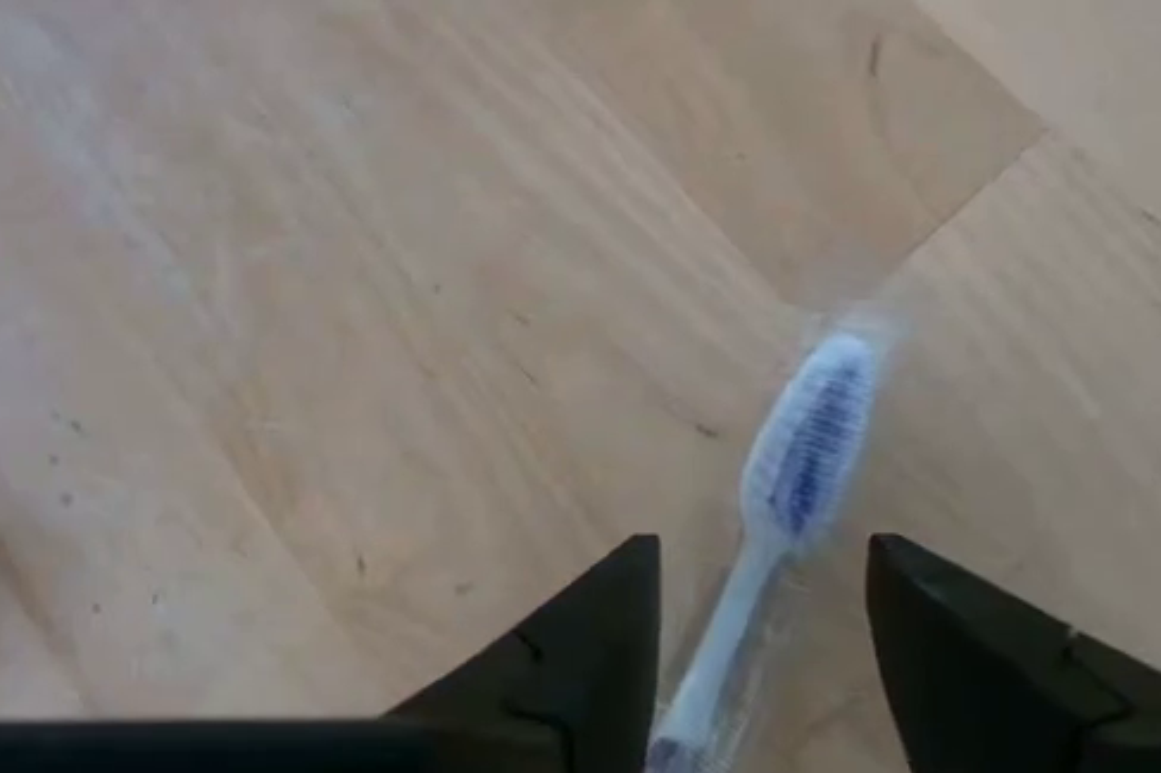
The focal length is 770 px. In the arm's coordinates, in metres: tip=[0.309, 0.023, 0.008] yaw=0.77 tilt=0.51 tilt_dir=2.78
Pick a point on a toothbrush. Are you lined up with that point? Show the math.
Toothbrush: pixel (805, 455)
Spot straight below the gripper: (772, 558)
Error right in the image ≈ 0.005 m
Error up in the image ≈ 0.016 m
Image right, in the arm's axes = (cos(yaw), sin(yaw)) = (cos(0.77), sin(0.77)) = (0.718, 0.696)
Image up, in the arm's axes = (-sin(yaw), cos(yaw)) = (-0.696, 0.718)
Move = error right * image right + error up * image up = 0.005 * (0.718, 0.696) + 0.016 * (-0.696, 0.718) = (-0.008, 0.015) m
New position = tip + move = (0.309, 0.023) + (-0.008, 0.015) = (0.301, 0.038) m
Length of the move = sqrt((-0.008)^2 + 0.015^2) = 0.017 m
Lined up (within 0.02 m)? 0.017 < 0.02, so yes
